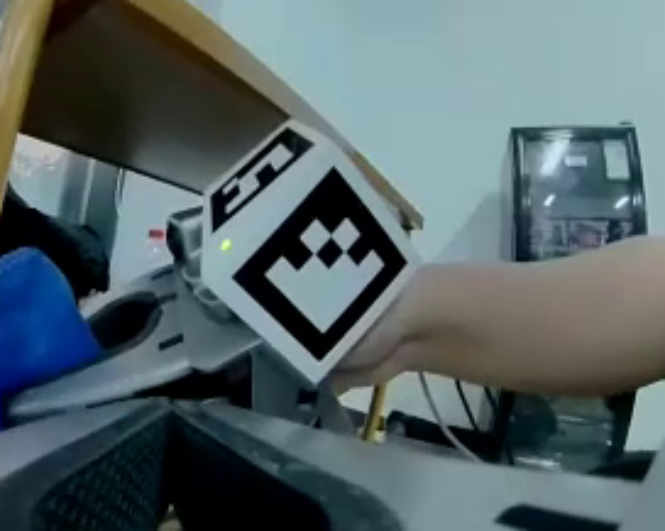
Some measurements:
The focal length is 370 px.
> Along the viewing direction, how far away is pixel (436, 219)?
~157.3 cm
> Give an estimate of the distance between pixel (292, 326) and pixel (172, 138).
~23.8 cm
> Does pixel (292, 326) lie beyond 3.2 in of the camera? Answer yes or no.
yes
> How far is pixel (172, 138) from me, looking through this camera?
~29.0 cm
